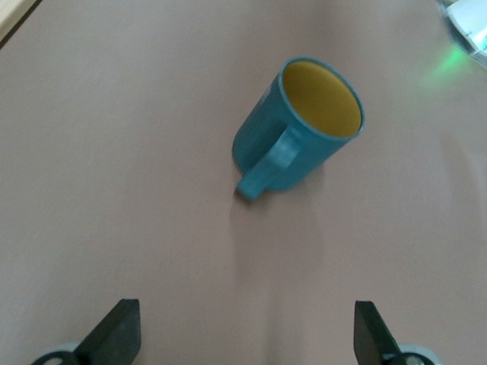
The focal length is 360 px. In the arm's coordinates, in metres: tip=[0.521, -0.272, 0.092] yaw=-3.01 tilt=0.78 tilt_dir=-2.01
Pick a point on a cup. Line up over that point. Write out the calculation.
Cup: pixel (271, 155)
Where the gripper would land: (186, 335)
Error right in the picture ~ 0.031 m
Error up in the picture ~ 0.112 m
Picture right, in the arm's axes = (cos(yaw), sin(yaw)) = (cos(-3.01), sin(-3.01)) = (-0.991, -0.131)
Picture up, in the arm's axes = (-sin(yaw), cos(yaw)) = (0.131, -0.991)
Move = error right * picture right + error up * picture up = 0.031 * (-0.991, -0.131) + 0.112 * (0.131, -0.991) = (-0.016, -0.115) m
New position = tip + move = (0.521, -0.272) + (-0.016, -0.115) = (0.505, -0.387) m
Length of the move = sqrt((-0.016)**2 + (-0.115)**2) = 0.116 m
Already lined up (within 0.02 m)? 0.116 >= 0.02, so no
